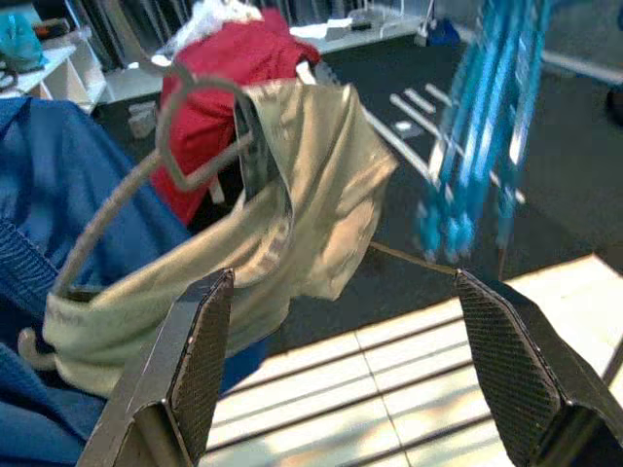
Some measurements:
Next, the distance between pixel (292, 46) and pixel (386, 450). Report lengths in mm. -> 1085 mm.
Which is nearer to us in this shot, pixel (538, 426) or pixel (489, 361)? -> Pixel (538, 426).
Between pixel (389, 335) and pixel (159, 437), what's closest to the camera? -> Pixel (159, 437).
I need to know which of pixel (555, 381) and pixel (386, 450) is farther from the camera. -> Pixel (386, 450).
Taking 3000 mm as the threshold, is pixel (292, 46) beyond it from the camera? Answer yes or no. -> No.
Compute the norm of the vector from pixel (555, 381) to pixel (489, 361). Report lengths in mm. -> 24 mm.
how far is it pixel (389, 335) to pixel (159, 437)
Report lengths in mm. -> 918 mm.
